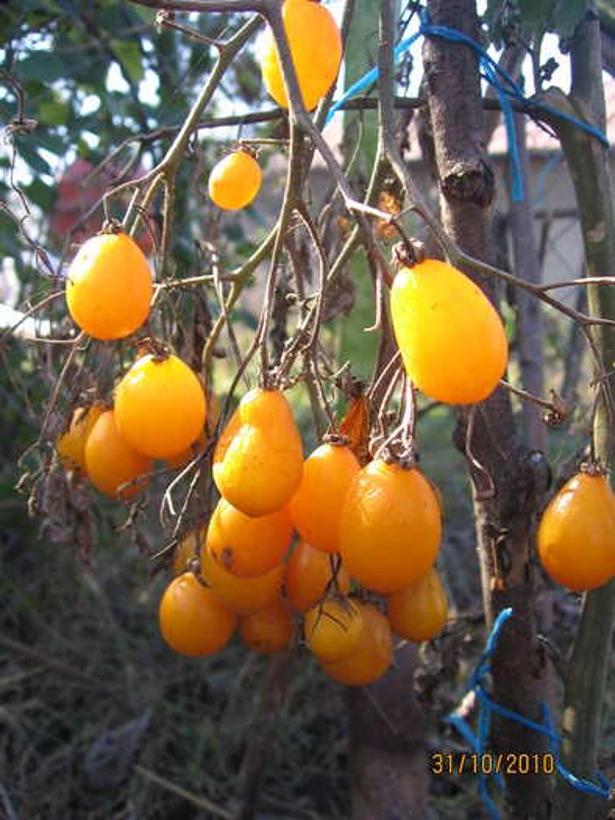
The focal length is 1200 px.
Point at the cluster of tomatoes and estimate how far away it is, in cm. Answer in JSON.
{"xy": [322, 558], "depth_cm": 38.8}
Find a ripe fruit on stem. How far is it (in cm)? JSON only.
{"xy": [447, 333], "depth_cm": 30.9}
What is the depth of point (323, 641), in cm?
37.8
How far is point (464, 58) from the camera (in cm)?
42.4
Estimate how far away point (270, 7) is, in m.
0.34
